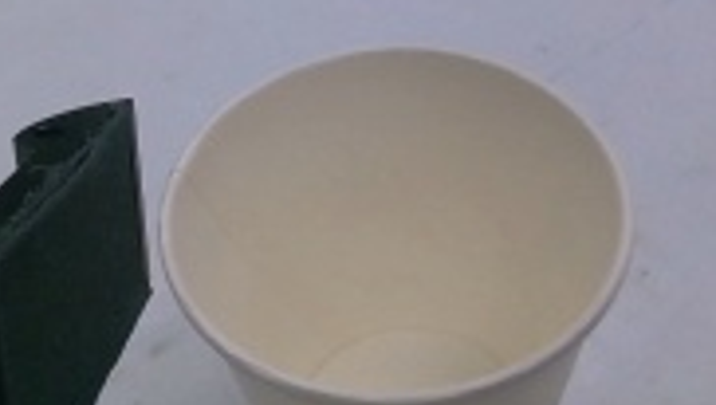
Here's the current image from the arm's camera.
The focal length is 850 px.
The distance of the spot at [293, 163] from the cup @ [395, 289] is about 4.5 cm.
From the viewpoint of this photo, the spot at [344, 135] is 16.0 cm away.
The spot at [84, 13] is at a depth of 31.6 cm.
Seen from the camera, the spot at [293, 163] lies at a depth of 15.9 cm.
